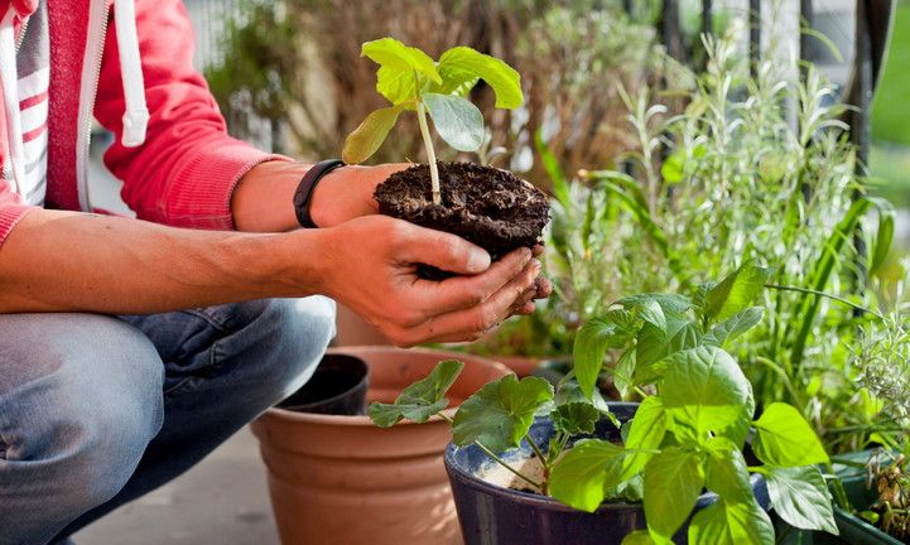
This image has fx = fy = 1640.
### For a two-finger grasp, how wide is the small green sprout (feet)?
0.4 ft

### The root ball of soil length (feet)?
0.4 ft

